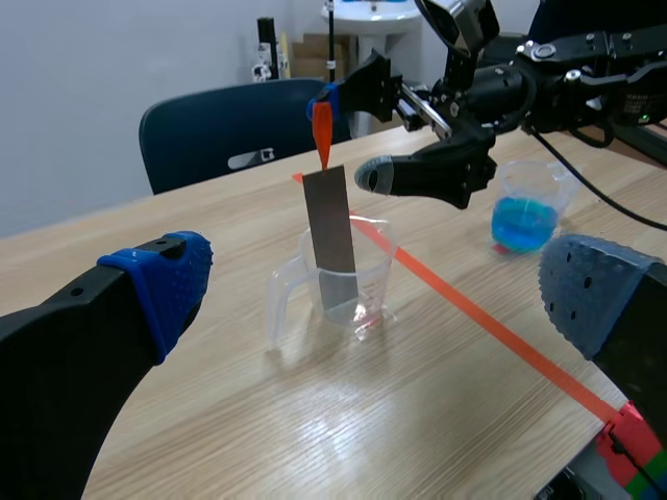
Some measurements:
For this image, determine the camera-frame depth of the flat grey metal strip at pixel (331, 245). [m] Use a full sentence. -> The depth of the flat grey metal strip at pixel (331, 245) is 0.414 m.
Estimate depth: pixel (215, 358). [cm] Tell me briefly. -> Pixel (215, 358) is at a depth of 39.3 cm.
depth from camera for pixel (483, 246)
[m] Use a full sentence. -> The estimated depth of pixel (483, 246) from the camera is 0.536 m.
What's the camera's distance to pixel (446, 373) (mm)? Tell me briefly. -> Pixel (446, 373) is at a depth of 381 mm.
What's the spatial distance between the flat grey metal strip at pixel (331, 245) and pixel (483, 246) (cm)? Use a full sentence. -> The flat grey metal strip at pixel (331, 245) and pixel (483, 246) are 23.1 cm apart.
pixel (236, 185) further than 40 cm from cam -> Yes
